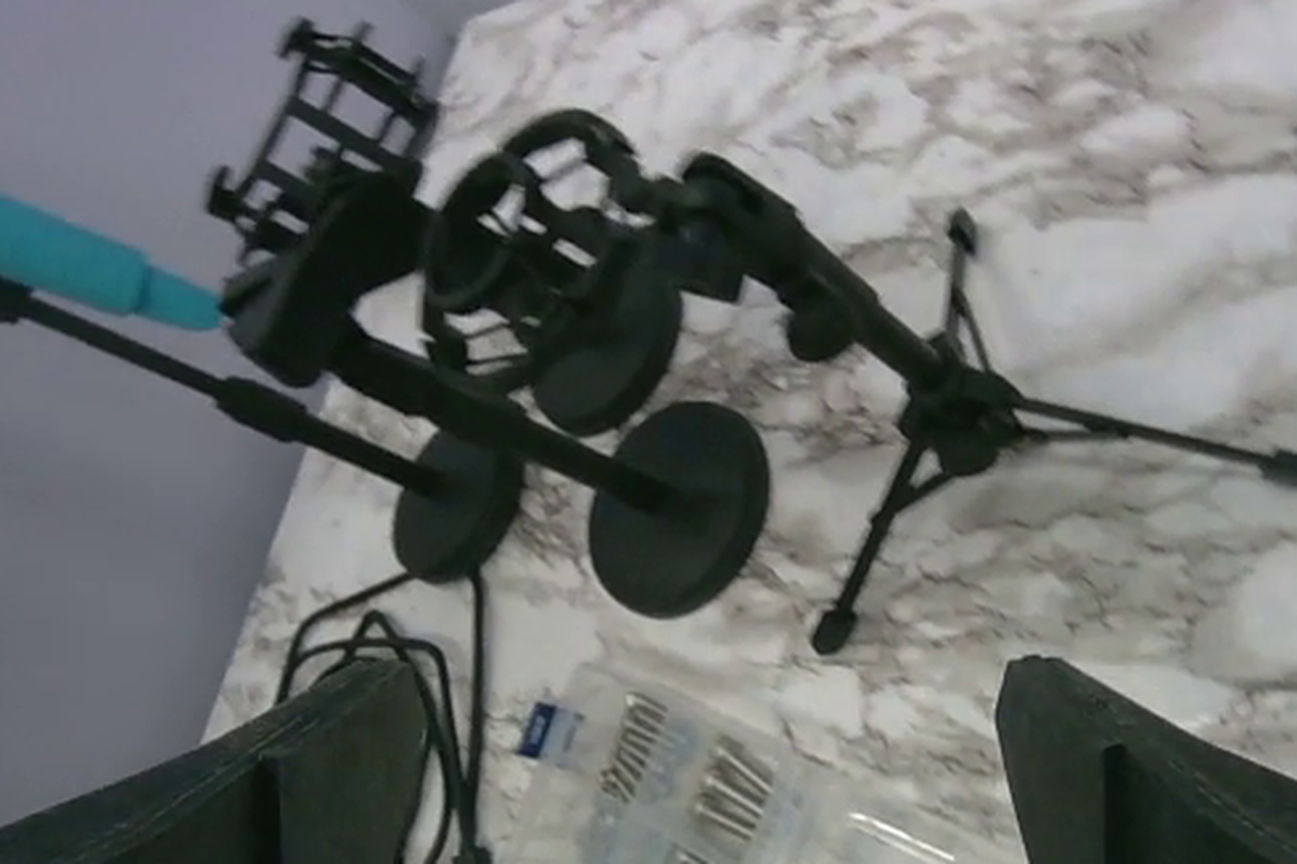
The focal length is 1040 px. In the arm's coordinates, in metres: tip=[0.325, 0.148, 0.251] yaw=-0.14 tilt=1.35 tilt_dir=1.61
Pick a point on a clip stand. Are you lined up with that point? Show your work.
Clip stand: pixel (685, 484)
Spot straight below the gripper: (1206, 846)
Offset right in the picture ≈ -0.203 m
Offset up in the picture ≈ 0.184 m
Picture right, in the arm's axes = (cos(yaw), sin(yaw)) = (cos(-0.14), sin(-0.14)) = (0.990, -0.140)
Picture up, in the arm's axes = (-sin(yaw), cos(yaw)) = (0.140, 0.990)
Move = offset right * picture right + offset up * picture up = -0.203 * (0.990, -0.140) + 0.184 * (0.140, 0.990) = (-0.175, 0.211) m
New position = tip + move = (0.325, 0.148) + (-0.175, 0.211) = (0.150, 0.359) m
Length of the move = sqrt((-0.175)^2 + 0.211^2) = 0.274 m
Lined up (within 0.02 m)? 0.274 >= 0.02, so no
